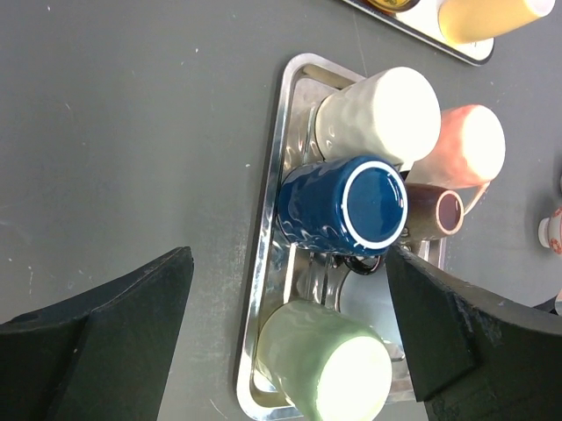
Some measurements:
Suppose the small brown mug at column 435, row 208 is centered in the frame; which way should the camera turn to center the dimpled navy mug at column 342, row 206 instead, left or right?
left
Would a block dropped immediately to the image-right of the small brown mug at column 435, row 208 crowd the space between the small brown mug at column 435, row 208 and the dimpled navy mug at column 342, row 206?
no
